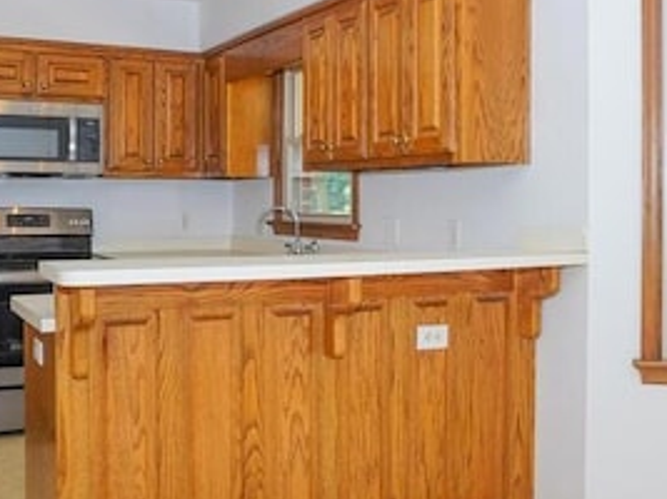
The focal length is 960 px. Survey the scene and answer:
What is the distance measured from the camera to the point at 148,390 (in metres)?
2.90

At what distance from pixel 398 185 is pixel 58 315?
80.1 inches

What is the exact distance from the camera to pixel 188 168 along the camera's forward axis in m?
5.94

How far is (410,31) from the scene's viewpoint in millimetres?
3653

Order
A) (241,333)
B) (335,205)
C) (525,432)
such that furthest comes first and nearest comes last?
(335,205) > (525,432) > (241,333)

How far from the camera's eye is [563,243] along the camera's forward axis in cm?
344

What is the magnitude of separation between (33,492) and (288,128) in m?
2.95

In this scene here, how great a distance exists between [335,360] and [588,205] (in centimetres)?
104

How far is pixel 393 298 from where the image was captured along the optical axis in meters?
3.29

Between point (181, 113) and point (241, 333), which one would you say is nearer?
point (241, 333)

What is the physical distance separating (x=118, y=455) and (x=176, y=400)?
22 centimetres

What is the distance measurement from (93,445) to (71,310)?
0.41 meters

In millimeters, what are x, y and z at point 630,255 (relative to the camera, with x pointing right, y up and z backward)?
(1041, -20, -3298)

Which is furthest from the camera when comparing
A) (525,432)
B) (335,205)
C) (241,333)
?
(335,205)

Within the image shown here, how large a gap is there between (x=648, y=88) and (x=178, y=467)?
6.55 feet

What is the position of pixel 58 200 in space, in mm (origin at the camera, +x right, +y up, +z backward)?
(-1676, 305, -5942)

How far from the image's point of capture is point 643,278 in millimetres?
3281

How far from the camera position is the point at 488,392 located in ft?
11.5

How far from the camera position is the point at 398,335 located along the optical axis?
10.9 feet

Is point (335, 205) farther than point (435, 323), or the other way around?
point (335, 205)

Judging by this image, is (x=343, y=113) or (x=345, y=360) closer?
(x=345, y=360)

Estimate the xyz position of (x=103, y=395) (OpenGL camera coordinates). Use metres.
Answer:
(-0.66, -0.42, -2.84)

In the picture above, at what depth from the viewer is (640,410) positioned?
3315 millimetres
